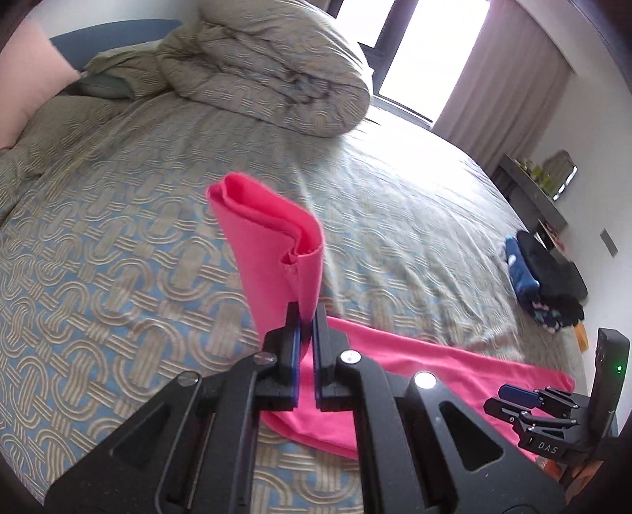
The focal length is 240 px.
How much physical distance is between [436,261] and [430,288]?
0.070 m

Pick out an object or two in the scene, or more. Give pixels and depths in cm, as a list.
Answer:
- rolled duvet [269, 71]: 47.8 cm

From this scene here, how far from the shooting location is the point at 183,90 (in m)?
0.514

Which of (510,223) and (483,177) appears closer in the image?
(510,223)

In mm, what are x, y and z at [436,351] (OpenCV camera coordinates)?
(162, 125, 251)

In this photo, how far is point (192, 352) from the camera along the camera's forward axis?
0.195 metres

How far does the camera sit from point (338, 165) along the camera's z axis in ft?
1.620

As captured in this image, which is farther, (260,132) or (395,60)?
(395,60)

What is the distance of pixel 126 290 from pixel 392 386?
261 millimetres

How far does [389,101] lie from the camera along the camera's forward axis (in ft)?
6.077

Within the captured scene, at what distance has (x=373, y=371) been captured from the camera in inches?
2.66

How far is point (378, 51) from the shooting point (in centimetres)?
152.5

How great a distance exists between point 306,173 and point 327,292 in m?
0.250

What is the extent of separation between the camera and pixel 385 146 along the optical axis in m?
0.689

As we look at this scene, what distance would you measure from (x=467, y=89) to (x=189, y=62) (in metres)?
2.184

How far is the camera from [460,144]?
5.942 feet

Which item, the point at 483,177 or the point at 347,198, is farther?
the point at 483,177

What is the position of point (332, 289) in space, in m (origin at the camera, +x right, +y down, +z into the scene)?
(0.032, 0.045, 0.282)
